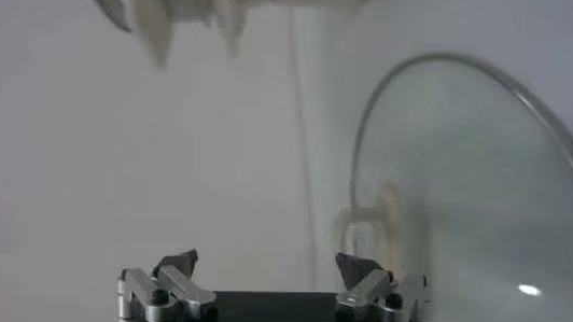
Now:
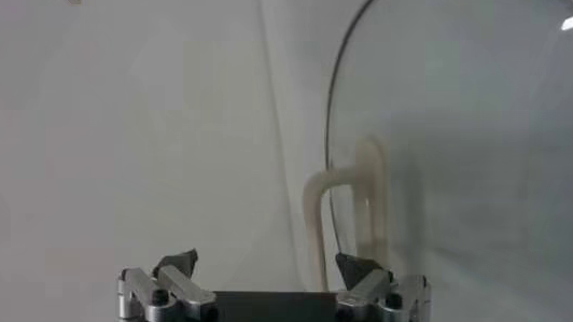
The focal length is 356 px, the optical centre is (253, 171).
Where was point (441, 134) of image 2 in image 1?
[442, 183]
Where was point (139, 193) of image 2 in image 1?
[179, 228]
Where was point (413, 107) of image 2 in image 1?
[421, 161]
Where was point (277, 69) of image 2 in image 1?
[309, 124]
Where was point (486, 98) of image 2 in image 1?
[471, 157]
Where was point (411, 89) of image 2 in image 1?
[420, 148]
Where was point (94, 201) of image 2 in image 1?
[138, 233]
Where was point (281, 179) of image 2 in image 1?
[309, 222]
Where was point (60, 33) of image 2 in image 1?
[126, 88]
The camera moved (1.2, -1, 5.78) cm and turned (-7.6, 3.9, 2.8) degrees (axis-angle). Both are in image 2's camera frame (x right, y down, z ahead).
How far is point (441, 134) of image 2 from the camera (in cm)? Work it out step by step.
Same point in image 1: (442, 183)
Lens distortion: small
Corrected for the turn = (442, 183) rotated by (7.6, -3.9, -2.8) degrees = (412, 128)
Disparity in x = 412 − 441 = -29 px
Pixels from centre = 412 − 253 = 159 px
Depth = (focal length × move right − pixels from centre × move ahead) / disparity = (356 × 1.2 − 159 × 5.78) / (-29) = (427.2 − 919.02) / (-29) = -491.82 / (-29) = 17.0 cm
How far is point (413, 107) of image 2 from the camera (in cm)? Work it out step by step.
Same point in image 1: (421, 161)
Lens distortion: small
Corrected for the turn = (421, 161) rotated by (7.6, -3.9, -2.8) degrees = (393, 107)
Disparity in x = 393 − 413 = -20 px
Pixels from centre = 393 − 253 = 140 px
Depth = (focal length × move right − pixels from centre × move ahead) / disparity = (356 × 1.2 − 140 × 5.78) / (-20) = (427.2 − 809.2) / (-20) = -382 / (-20) = 19.1 cm
